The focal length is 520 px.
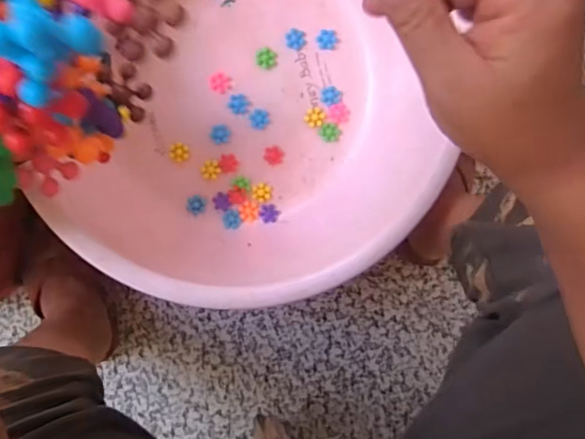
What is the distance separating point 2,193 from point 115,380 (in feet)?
2.032

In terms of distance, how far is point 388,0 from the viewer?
0.730ft

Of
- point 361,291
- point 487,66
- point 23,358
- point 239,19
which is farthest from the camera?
point 361,291

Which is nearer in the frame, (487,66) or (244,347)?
(487,66)

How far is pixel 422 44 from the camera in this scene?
0.223 metres

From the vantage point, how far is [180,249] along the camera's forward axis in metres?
0.675

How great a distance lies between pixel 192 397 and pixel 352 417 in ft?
0.775

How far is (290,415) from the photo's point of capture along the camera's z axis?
76.1 centimetres

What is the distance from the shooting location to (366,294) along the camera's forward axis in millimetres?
753

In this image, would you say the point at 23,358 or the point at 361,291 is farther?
the point at 361,291

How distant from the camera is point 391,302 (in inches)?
30.00

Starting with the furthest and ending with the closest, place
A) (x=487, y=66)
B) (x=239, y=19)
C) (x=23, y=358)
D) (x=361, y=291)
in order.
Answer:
(x=361, y=291) > (x=239, y=19) > (x=23, y=358) > (x=487, y=66)

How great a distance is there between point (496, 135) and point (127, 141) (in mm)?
521

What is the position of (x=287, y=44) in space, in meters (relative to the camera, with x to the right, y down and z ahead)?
(-0.008, -0.232, 0.680)

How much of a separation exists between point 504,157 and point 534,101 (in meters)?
0.029

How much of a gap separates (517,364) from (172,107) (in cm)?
49.6

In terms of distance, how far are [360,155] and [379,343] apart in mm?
277

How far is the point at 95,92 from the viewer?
193 millimetres

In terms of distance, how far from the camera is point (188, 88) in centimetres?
67.2

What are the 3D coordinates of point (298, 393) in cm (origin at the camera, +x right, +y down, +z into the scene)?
(0.8, 25.4, 75.8)

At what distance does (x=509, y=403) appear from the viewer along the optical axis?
397 mm

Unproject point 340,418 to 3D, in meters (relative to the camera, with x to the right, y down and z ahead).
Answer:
(0.069, 0.293, 0.773)

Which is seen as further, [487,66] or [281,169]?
[281,169]
